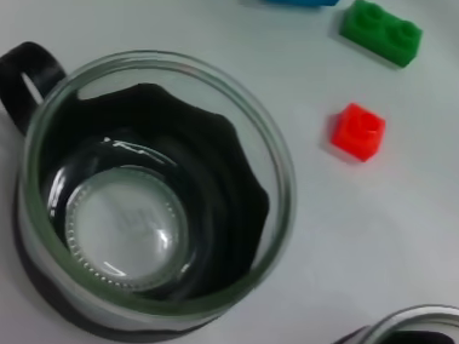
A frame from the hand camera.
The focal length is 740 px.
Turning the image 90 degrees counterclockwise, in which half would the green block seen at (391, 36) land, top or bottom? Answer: top
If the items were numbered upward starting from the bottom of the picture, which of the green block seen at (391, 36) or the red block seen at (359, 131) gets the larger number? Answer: the green block
